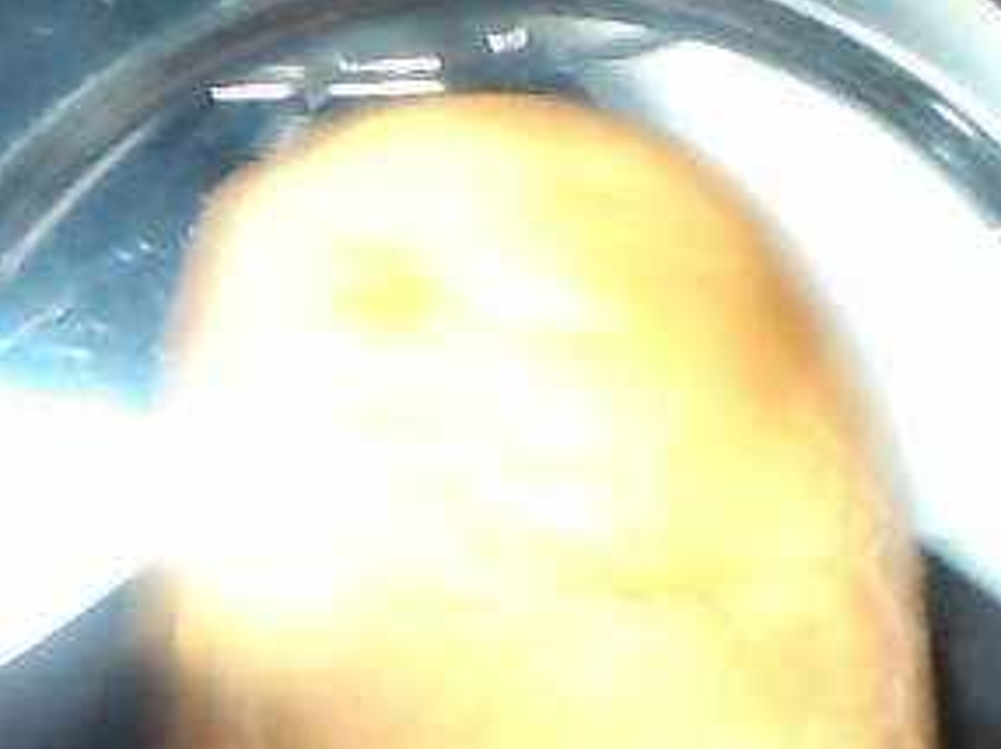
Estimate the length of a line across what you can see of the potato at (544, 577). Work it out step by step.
Actual size ≈ 4.8 cm
Edge pixels: (176, 577), (915, 577)
Size in pixels = 915 - 176 = 739 px
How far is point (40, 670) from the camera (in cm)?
10.2
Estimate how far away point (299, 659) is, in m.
0.10
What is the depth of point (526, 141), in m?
0.11
